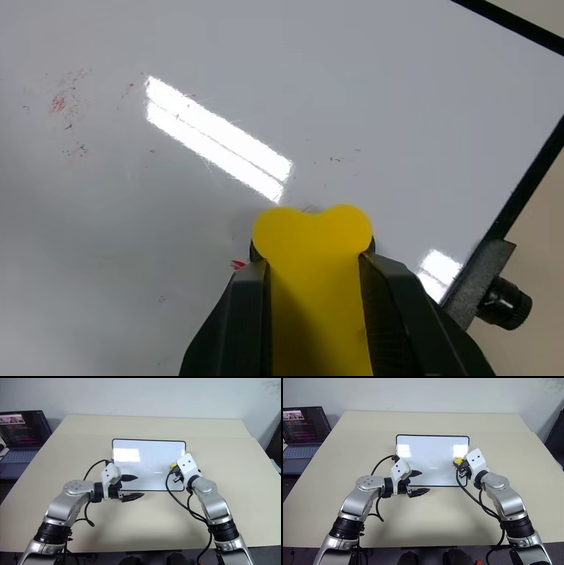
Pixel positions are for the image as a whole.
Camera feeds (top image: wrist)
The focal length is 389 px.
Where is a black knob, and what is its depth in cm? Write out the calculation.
Position in the image: (502, 301)
Endpoints: (495, 324), (517, 287)
Span in the image = √((517 − 495)² + (324 − 287)²) = 43 px
Real span ≈ 1.3 cm
Depth = focal length × real span ÷ span in the image = 389 × 1.3 ÷ 43 = 11.8 cm
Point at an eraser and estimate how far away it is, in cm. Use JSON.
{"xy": [314, 295], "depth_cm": 10.0}
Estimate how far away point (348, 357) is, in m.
0.10
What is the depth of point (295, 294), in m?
0.10
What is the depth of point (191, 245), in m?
0.13
